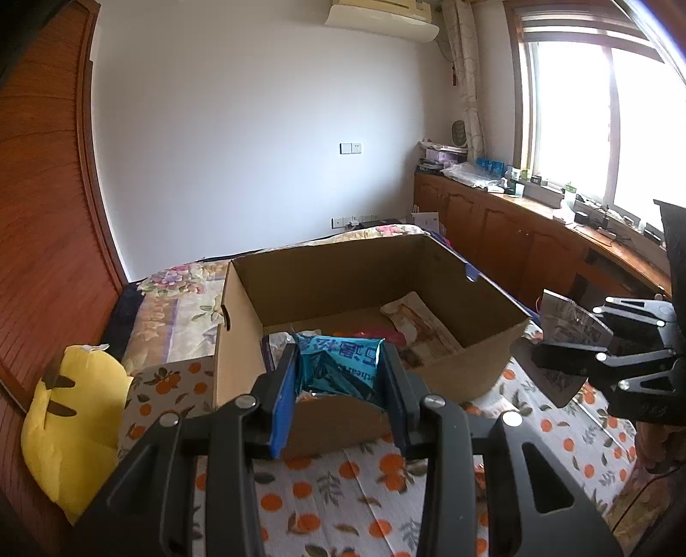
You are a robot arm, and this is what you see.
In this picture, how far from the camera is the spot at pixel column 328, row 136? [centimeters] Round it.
~171 cm

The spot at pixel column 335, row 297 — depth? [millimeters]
~415 mm

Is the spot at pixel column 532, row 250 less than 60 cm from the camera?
No

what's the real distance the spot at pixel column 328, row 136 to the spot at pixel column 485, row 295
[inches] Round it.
~71 in

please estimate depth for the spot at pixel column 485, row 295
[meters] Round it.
~0.29 m

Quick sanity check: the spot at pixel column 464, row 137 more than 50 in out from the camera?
Yes

